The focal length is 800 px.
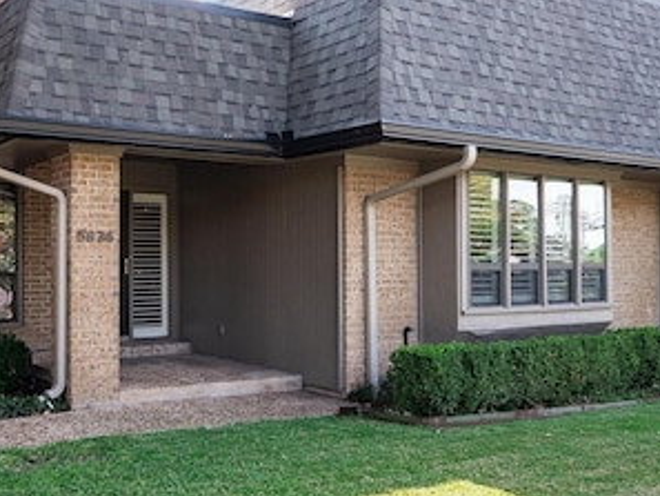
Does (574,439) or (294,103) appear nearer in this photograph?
(574,439)

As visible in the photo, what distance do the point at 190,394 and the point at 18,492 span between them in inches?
161

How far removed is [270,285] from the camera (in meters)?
10.8

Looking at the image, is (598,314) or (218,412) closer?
(218,412)

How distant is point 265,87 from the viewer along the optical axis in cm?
999

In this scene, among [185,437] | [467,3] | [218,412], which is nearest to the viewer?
[185,437]

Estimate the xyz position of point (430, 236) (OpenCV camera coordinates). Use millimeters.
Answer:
(1210, -148, 10432)

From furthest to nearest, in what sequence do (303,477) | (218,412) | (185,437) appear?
(218,412) > (185,437) > (303,477)

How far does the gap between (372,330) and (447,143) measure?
2.36 meters

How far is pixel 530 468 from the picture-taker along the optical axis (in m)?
6.84

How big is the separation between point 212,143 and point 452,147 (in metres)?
2.78

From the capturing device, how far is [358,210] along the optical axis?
9.82 metres

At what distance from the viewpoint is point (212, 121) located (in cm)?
927

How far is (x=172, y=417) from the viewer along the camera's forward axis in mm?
8441

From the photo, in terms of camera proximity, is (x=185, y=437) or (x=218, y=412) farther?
(x=218, y=412)

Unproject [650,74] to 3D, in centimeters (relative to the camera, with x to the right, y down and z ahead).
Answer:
(473, -264, 1301)

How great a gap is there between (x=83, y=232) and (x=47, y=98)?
151 centimetres

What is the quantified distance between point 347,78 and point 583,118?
3.61m

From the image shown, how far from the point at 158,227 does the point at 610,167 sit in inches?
259

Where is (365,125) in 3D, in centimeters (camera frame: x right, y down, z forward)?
(36, -132, 879)

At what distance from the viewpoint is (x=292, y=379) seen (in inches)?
408

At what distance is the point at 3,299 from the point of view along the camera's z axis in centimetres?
1074

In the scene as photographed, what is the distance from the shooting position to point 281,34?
1049cm
